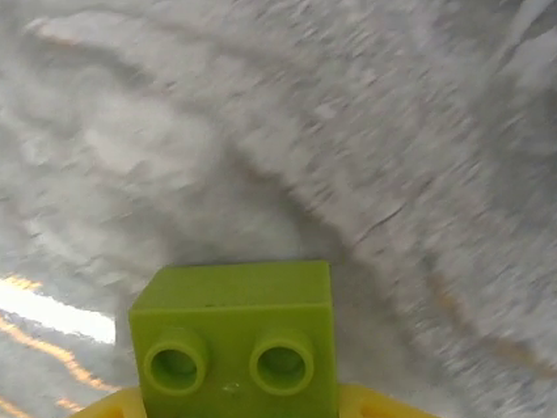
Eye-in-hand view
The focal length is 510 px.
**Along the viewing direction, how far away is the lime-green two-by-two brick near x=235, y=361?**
About 7.8 cm.

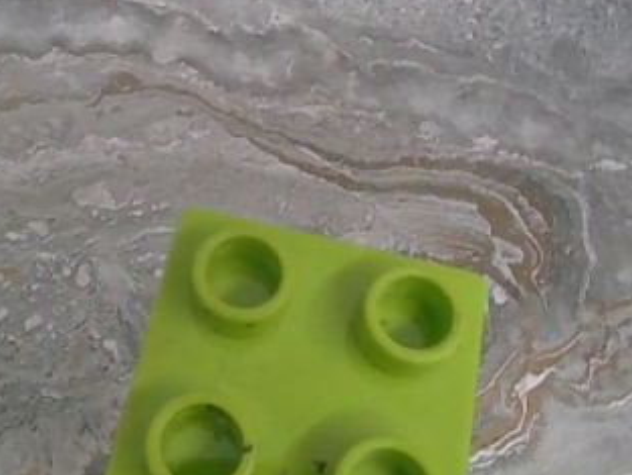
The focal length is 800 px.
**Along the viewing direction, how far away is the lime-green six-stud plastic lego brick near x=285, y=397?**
About 7.4 cm.

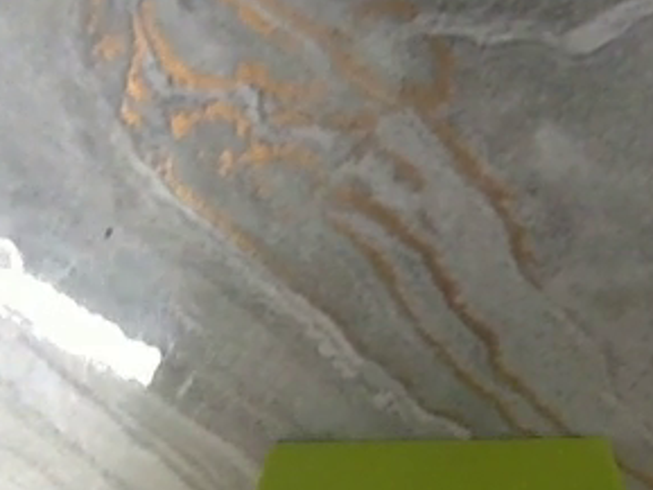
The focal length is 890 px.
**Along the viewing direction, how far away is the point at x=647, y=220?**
About 7.2 cm.

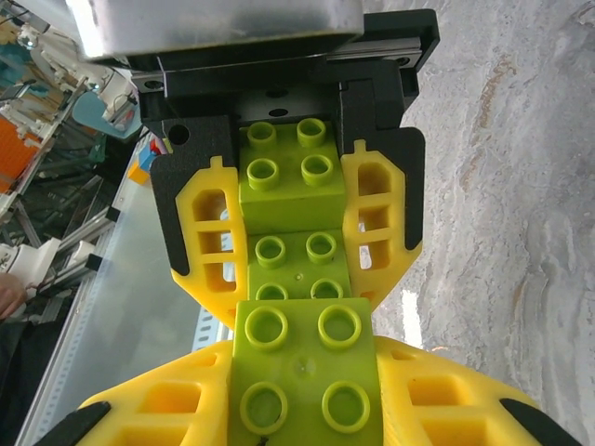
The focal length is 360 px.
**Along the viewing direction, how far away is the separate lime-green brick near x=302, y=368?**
About 7.7 cm.

